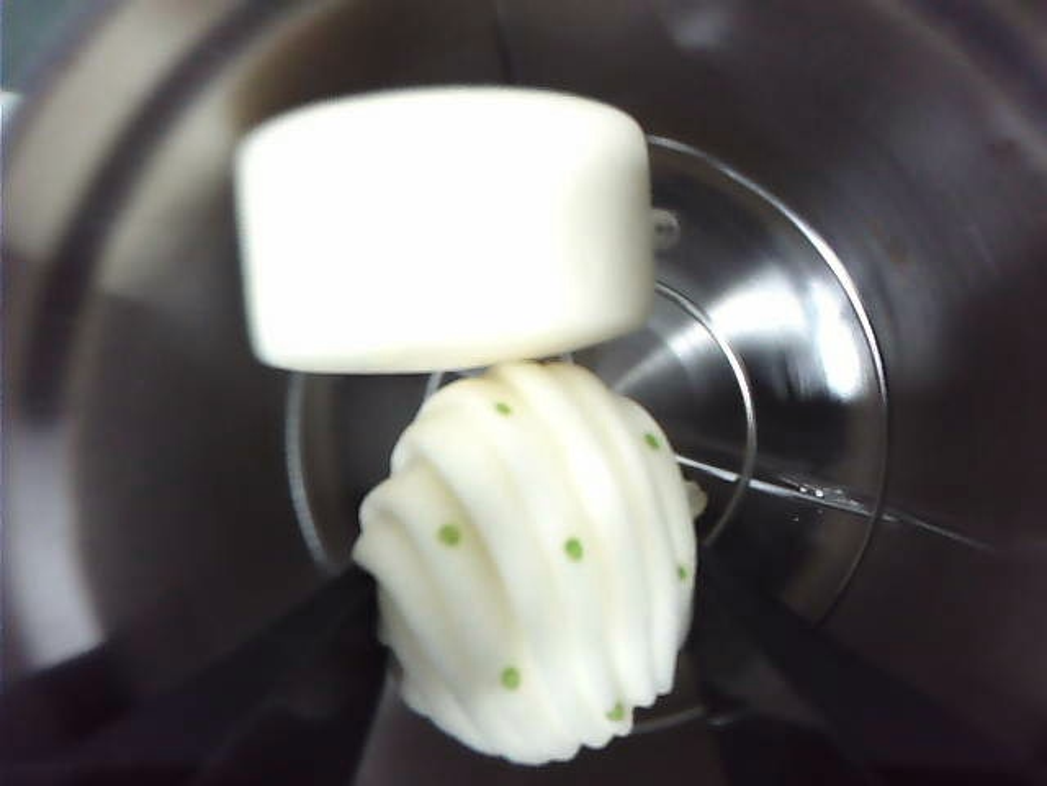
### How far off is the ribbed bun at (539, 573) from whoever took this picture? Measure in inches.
3.6 in

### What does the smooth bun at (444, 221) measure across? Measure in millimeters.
36 mm

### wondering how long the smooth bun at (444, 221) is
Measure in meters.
0.060 m

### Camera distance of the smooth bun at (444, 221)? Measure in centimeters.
9.3 cm

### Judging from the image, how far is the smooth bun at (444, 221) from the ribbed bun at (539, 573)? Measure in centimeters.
4.6 cm

